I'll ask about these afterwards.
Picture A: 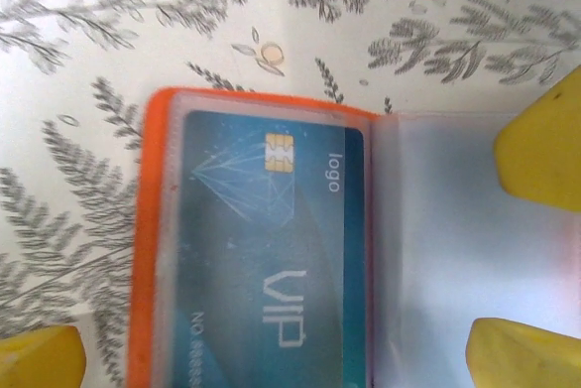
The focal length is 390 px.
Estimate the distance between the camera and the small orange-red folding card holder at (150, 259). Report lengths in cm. Approximately 10.5 centimeters
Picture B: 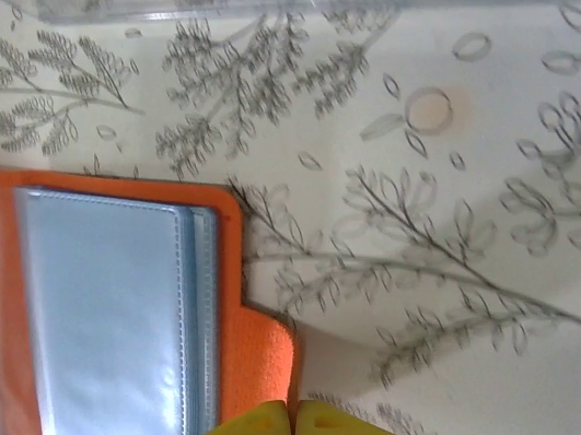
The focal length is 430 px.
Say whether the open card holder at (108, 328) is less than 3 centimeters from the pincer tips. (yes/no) No
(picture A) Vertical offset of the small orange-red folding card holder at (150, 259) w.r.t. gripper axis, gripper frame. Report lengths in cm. Up 1.1 centimeters
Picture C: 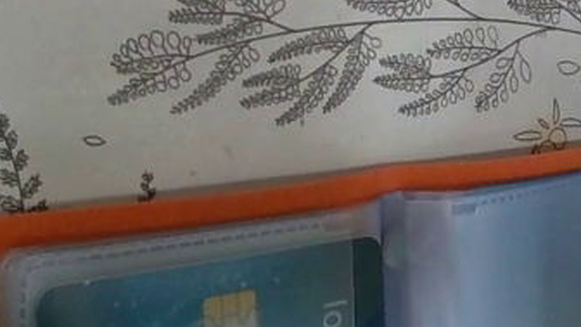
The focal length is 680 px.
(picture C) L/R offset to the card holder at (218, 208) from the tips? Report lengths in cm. Left 0.8 centimeters
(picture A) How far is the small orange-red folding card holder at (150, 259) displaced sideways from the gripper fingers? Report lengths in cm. Left 3.4 centimeters
